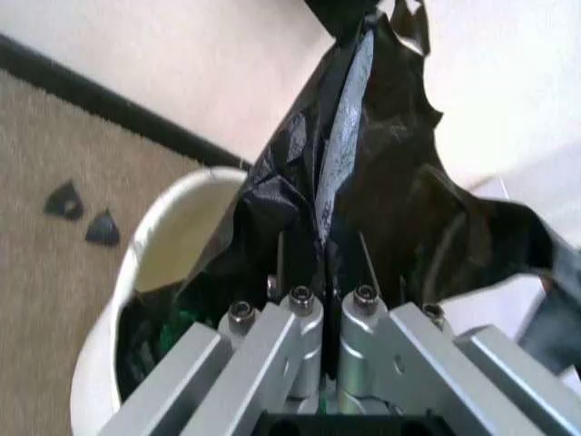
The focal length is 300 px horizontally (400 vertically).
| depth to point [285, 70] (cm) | 49.1 |
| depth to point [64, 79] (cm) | 44.0 |
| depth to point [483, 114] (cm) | 65.9 |
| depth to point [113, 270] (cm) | 45.3 |
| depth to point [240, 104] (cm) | 52.9 |
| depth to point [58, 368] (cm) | 37.2 |
